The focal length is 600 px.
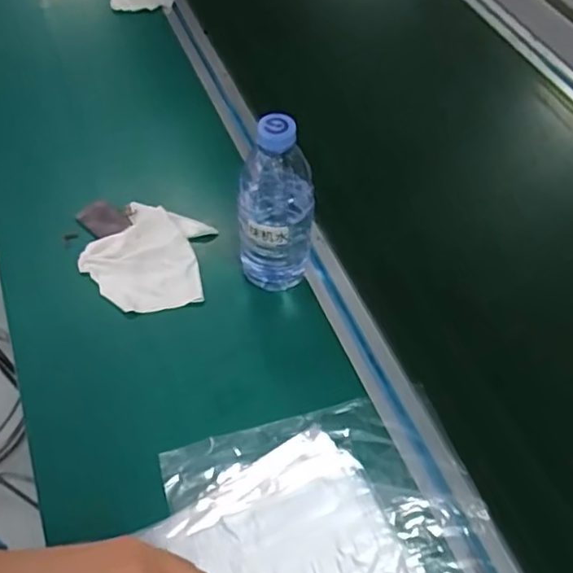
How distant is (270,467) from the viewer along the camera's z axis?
1.695 ft

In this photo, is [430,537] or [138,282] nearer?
[430,537]

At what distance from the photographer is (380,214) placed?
88.35 inches

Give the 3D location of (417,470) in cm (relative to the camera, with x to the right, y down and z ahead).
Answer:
(11.1, 15.6, 52.1)

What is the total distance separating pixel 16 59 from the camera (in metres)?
1.150

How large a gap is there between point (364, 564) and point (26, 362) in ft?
1.264

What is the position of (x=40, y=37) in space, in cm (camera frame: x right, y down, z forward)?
(-44.4, -44.9, 106.6)

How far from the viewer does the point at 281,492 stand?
50.5cm

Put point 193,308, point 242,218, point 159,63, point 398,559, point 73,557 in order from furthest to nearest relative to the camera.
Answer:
point 159,63, point 193,308, point 242,218, point 398,559, point 73,557

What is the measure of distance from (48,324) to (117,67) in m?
0.594

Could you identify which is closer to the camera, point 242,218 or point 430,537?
point 430,537

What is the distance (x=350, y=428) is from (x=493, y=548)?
0.474ft

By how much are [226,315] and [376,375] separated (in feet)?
0.540

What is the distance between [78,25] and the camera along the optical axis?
0.998 m

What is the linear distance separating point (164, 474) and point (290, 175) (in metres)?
0.282

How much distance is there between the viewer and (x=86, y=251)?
24.93 inches

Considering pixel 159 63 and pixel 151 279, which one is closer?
pixel 151 279

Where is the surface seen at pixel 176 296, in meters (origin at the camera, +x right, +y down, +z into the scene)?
(-0.113, 0.010, 0.616)

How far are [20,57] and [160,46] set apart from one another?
0.347 m

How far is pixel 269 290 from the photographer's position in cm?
63.3

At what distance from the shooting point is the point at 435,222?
90.05 inches

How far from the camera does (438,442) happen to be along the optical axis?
0.539 m

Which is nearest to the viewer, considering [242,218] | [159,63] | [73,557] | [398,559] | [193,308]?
[73,557]
